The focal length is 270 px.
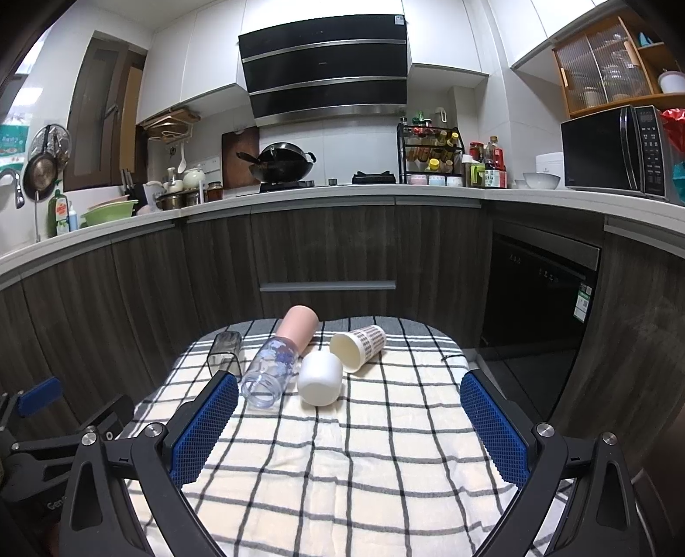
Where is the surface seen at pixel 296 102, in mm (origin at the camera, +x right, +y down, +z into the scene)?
(-265, -1003, 1270)

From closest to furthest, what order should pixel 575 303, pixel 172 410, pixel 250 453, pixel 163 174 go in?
pixel 250 453, pixel 172 410, pixel 575 303, pixel 163 174

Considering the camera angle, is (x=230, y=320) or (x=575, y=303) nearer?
(x=575, y=303)

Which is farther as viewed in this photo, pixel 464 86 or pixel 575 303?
pixel 464 86

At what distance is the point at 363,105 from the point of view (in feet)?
4.171

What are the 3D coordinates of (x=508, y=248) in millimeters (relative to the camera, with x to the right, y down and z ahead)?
(590, -117, 823)

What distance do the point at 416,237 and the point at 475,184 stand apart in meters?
0.417

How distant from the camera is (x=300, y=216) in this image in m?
1.047

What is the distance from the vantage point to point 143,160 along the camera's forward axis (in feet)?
4.515

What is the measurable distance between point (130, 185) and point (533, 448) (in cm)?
178.4

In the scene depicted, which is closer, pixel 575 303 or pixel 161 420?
pixel 161 420

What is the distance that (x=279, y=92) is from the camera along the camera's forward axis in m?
1.238

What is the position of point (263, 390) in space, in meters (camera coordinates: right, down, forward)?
(-0.114, 0.158, 0.349)

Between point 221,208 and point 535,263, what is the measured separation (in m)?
1.190

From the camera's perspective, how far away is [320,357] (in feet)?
1.276

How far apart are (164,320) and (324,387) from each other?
97.6cm

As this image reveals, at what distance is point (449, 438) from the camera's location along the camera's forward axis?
0.283m

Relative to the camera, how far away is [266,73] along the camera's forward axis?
1.144m

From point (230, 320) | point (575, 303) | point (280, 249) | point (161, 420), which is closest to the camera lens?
point (161, 420)

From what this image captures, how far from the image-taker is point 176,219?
105.8 cm

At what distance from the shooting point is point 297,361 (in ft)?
1.601

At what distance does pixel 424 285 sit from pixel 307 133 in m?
1.132

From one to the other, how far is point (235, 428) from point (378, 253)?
0.859 metres
